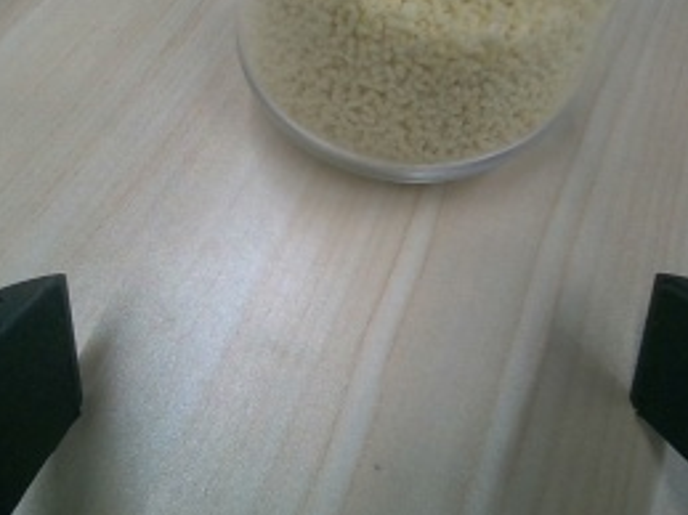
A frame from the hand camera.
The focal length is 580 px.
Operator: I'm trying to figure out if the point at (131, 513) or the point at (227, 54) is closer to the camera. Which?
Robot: I'd say the point at (131, 513).
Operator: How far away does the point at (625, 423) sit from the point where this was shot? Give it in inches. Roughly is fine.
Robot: I'd estimate 2 inches.
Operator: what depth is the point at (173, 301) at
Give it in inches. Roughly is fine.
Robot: It's 2 inches away.
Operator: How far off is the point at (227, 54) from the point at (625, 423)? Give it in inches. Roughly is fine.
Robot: The distance is about 2 inches.
